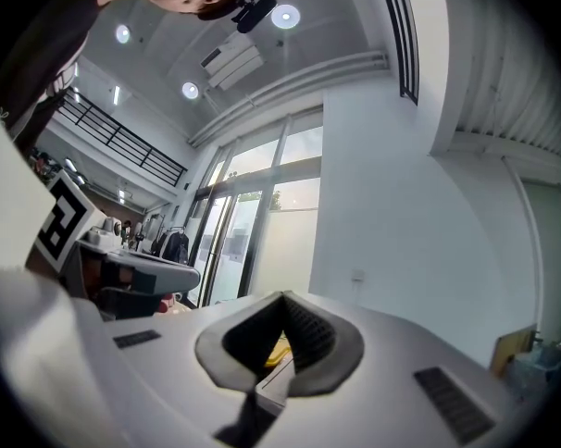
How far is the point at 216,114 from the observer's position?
10.109 ft

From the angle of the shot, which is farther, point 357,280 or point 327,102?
point 327,102

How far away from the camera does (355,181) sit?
3.952 feet

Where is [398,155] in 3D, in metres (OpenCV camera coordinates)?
(1.161, -0.668, 1.038)

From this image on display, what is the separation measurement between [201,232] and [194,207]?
1.179 metres

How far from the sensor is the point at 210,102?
2714 mm

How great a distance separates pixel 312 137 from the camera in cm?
220.2

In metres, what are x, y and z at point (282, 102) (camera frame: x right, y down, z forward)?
(0.040, -2.767, 2.562)

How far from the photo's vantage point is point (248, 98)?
8.536ft

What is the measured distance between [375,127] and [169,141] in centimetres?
514.0

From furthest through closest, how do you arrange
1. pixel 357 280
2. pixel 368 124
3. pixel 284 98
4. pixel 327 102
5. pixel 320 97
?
pixel 284 98 → pixel 320 97 → pixel 327 102 → pixel 368 124 → pixel 357 280

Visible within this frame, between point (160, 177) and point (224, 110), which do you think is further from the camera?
point (160, 177)

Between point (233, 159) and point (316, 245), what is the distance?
3193 mm

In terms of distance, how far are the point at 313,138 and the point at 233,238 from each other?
7.205 feet

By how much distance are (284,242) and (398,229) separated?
1206mm

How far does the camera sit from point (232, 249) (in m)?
2.126

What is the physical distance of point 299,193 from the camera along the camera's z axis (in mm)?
1914

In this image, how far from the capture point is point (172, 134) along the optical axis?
127.97 inches

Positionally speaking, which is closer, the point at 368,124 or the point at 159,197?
the point at 368,124

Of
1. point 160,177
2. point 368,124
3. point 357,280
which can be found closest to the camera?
point 357,280

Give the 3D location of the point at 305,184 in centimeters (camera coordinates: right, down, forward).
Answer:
(36.1, -55.9, 191.7)

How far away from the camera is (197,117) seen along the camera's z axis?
10.240 ft

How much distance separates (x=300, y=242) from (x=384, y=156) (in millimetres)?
1292
